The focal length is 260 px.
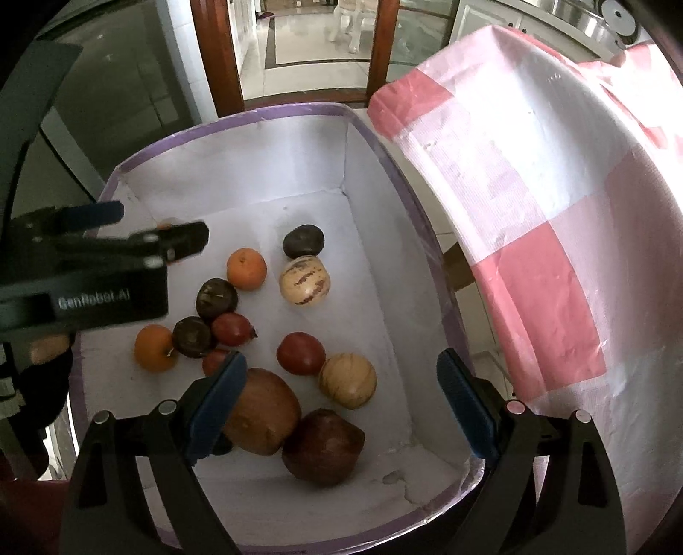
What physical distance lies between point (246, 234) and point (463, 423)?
0.264m

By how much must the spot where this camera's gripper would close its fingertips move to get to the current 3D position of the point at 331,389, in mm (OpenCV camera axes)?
(-10, 47, 66)

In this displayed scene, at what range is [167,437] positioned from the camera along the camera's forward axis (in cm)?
5.0

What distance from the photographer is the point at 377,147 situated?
182 mm

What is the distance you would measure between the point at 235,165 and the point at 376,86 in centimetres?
129.3

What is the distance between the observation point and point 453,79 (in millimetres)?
77

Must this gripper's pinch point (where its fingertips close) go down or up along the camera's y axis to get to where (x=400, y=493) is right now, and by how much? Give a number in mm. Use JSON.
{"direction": "down", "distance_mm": 109}

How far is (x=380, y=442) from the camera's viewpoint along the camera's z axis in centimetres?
20.1

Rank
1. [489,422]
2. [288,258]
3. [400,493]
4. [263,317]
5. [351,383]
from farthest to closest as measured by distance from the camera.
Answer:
[288,258] > [263,317] > [351,383] > [400,493] > [489,422]

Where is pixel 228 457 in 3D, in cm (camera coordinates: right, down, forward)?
(-10.5, 16.0, 18.6)

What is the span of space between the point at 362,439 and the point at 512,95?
229 mm

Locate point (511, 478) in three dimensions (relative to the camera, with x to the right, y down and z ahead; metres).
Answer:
(0.041, 0.047, 0.040)

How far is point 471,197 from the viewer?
0.079m

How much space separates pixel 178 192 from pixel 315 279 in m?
0.186

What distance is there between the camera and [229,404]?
0.086 m

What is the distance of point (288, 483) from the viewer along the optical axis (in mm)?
180

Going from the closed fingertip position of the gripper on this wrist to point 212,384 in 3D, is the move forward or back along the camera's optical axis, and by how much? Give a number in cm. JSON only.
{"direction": "back", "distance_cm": 5.1}

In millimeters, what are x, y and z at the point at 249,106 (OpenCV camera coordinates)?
(-505, -958, 1119)

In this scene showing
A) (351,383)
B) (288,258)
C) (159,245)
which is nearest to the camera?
(159,245)

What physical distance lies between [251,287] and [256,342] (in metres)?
0.051

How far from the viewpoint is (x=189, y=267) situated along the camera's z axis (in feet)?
0.824

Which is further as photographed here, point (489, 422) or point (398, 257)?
point (398, 257)

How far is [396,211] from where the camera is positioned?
0.590ft

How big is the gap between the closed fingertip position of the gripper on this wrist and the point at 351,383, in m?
0.075

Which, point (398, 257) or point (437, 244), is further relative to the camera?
point (398, 257)

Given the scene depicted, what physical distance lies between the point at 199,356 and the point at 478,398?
219 millimetres

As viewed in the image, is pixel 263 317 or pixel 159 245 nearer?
pixel 159 245
